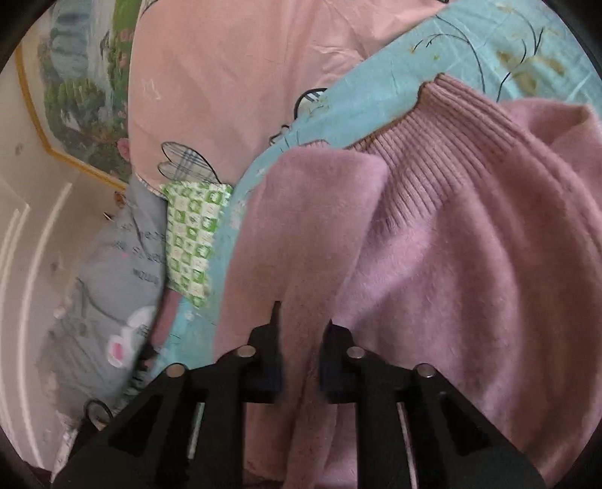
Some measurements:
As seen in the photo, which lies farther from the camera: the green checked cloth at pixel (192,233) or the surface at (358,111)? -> green checked cloth at pixel (192,233)
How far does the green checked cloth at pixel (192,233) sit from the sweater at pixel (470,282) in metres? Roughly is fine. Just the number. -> 0.61
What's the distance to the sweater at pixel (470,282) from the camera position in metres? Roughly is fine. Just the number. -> 0.09
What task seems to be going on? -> Folding or arranging clothing
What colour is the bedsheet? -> Light blue
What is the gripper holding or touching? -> A knitted garment
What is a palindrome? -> A palindrome is a word or phrase that reads the same forwards and backwards.
